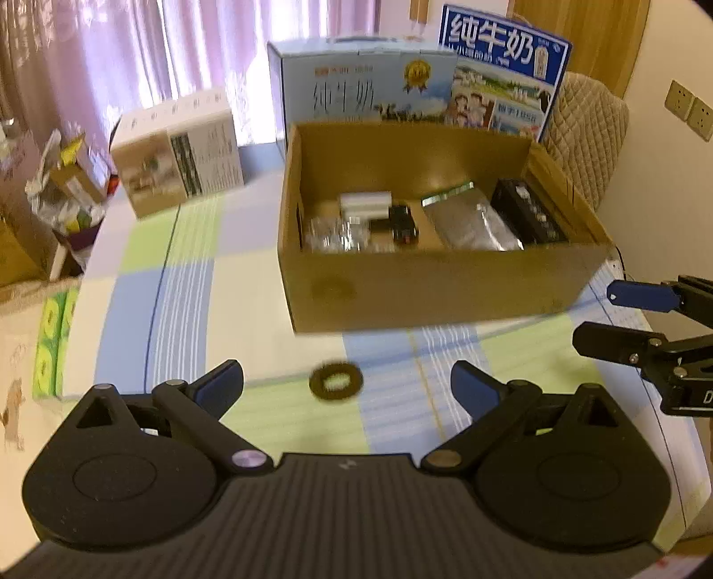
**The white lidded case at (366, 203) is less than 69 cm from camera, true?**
yes

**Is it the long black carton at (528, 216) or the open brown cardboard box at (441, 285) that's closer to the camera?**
open brown cardboard box

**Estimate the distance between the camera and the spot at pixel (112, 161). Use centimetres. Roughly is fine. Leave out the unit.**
34

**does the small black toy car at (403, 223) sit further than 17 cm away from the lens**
yes

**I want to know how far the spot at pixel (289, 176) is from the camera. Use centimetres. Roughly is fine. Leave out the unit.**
29

